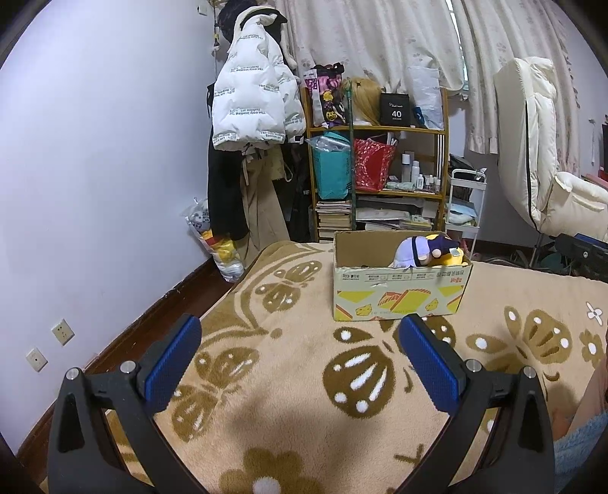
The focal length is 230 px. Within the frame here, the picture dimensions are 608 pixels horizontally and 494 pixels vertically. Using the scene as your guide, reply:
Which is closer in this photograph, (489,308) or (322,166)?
(489,308)

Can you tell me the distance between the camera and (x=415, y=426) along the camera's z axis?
0.211m

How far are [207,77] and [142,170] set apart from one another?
0.710 meters

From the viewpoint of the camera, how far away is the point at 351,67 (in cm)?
97.8

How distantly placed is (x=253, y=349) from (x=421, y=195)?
1.038 m

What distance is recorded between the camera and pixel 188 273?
48.46 inches

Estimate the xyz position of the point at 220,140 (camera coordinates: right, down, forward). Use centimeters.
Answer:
(-29.5, -39.4, 76.7)

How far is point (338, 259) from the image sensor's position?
494mm

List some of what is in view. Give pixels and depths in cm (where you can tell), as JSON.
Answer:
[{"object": "beige butterfly-pattern blanket", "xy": [296, 380], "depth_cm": 30.4}, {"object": "yellow plush", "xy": [454, 258], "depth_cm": 33.3}, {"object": "purple wall", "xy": [95, 171]}, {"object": "cardboard box", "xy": [399, 294], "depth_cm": 35.4}, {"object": "doll", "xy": [414, 250], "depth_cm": 33.0}]

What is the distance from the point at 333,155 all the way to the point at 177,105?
34.13 inches

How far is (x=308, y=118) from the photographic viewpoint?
101.6 centimetres

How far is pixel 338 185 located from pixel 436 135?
661 millimetres

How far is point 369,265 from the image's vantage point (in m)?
0.494

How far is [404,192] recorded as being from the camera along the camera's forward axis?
3.479ft

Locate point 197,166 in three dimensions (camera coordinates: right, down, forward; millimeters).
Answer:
(-578, -454, 1164)

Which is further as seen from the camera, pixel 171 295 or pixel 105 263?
pixel 171 295

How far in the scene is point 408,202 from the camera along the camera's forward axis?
112.2cm

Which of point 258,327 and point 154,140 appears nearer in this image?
point 258,327
